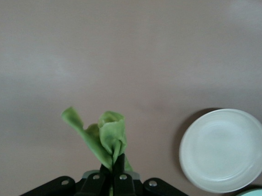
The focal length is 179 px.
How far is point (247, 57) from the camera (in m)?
0.400
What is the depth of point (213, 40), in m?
0.397
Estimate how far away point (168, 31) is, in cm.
39.6
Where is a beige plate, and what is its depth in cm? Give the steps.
Position in the image: (224, 150)
Opposite edges: (224, 108), (224, 192)
Apparent size = 192 - 108 = 84 px
True size ≈ 19.8 cm
Depth = focal length * true size / apparent size = 179 * 19.8 / 84 = 42.2 cm
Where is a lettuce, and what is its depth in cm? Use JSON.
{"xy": [108, 136], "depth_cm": 14.3}
